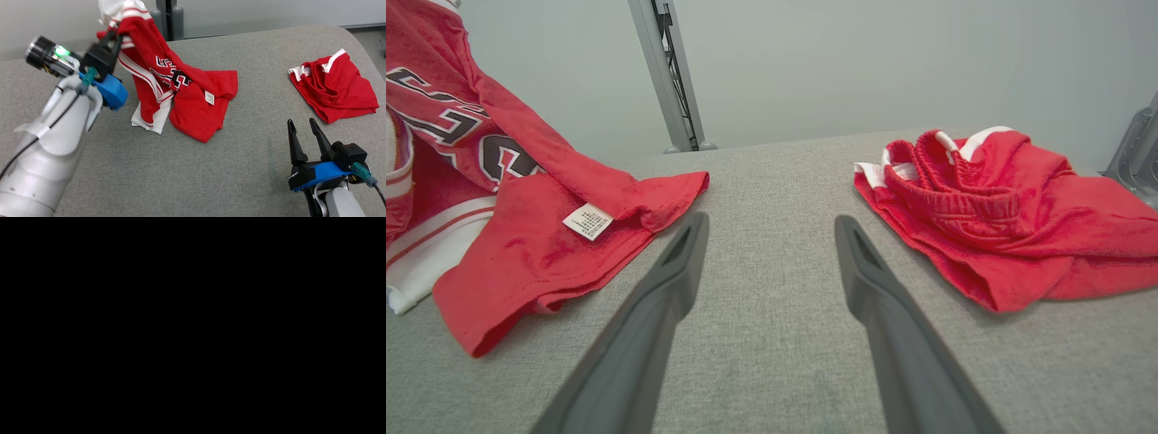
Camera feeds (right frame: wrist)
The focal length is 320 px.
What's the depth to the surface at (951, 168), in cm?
22.6
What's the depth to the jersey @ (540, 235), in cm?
21.4
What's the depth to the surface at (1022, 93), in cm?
61.2
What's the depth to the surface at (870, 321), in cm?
7.7
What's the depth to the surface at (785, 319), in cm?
17.6
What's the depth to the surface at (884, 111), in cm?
63.6
